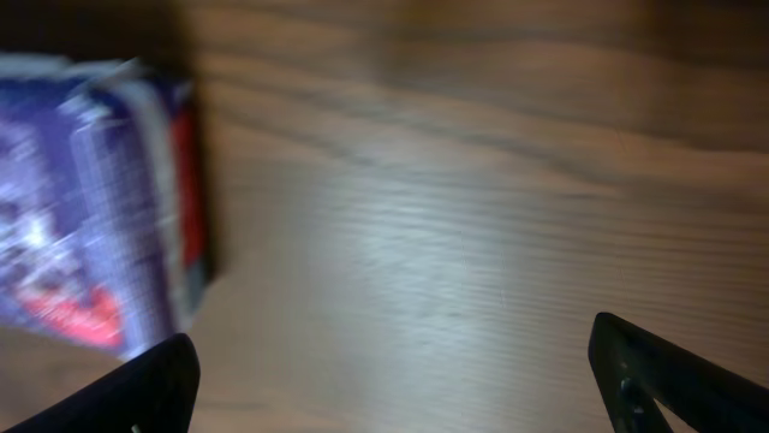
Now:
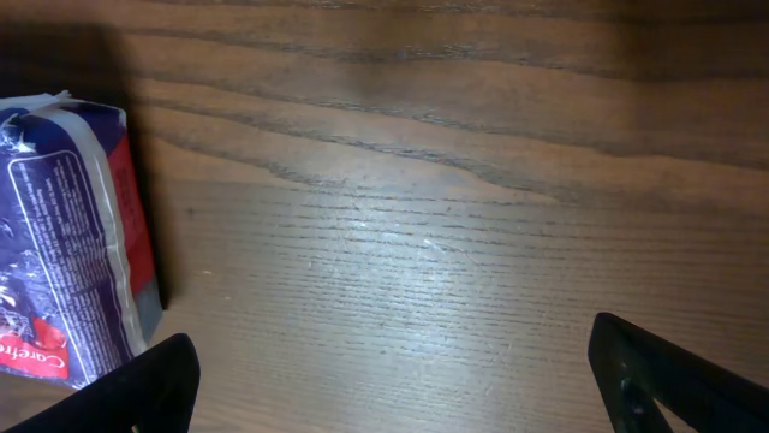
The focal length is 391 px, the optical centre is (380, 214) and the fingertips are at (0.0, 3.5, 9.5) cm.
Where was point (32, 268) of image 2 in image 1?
[92, 237]
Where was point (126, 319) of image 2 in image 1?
[174, 293]
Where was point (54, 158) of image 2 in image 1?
[118, 128]
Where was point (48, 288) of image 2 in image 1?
[106, 257]
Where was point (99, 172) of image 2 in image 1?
[158, 145]
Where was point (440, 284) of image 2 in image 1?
[485, 275]
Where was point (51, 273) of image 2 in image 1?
[109, 243]
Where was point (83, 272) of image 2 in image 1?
[138, 244]
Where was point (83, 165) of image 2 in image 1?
[145, 137]
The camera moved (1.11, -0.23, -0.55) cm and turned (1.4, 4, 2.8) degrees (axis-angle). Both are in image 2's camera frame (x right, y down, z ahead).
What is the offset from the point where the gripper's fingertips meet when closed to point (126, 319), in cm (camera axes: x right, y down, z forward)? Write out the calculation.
Match in image 1: (174, 293)
Lens distortion: small, but the parallax is too slight for a reliable depth
Estimated depth ≈ 16.2 cm
Right of the camera ≈ -10.7 cm
Down from the camera ≈ 4.4 cm
From the fingertips = (right, down, depth) - fingertips = (-10.7, 4.4, 16.2) - (0.0, 3.5, 9.5) = (-10.7, 0.9, 6.7) cm
Between the fingers? no
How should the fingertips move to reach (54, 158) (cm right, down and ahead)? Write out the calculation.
Match in image 1: (118, 128)
Lens distortion: small
With the camera's turn undone = (118, 128) rotated by (-1.4, -4, -2.8) degrees = (74, 148)
Disparity in x = 74 - 54 = 20 px
Pixels from centre = 74 - 380 = -306 px
Depth = (focal length * move right - pixels from centre * move ahead) / disparity = (391 * 1.11 - (-306) * (-0.55)) / 20 = (434.01 - 168.3) / 20 = 265.71 / 20 = 13.3 cm
Right of the camera = (x - centre x) * depth / focal length = (54 - 380) * 13.3 / 391 = -11.1 cm
Down from the camera = (y - centre y) * depth / focal length = (158 - 214) * 13.3 / 391 = -1.9 cm
From the fingertips = (right, down, depth) - fingertips = (-11.1, -1.9, 13.3) - (0.0, 3.5, 9.5) = (-11.1, -5.4, 3.8) cm
Between the fingers? no
